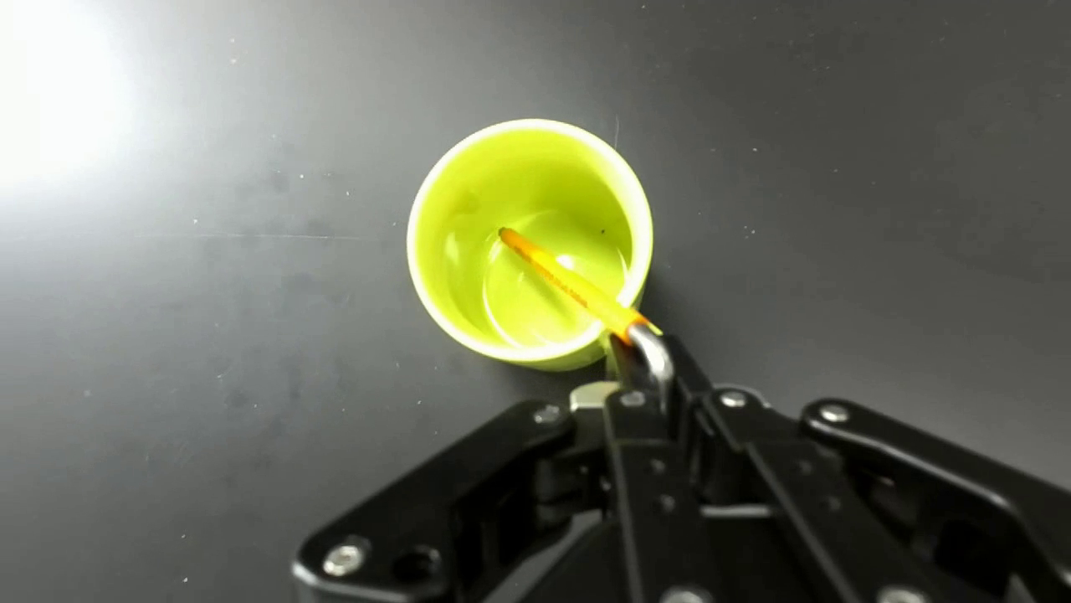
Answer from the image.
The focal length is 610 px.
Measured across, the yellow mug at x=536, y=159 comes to 8.5 centimeters.
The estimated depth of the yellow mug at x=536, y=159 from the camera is 23.9 centimeters.
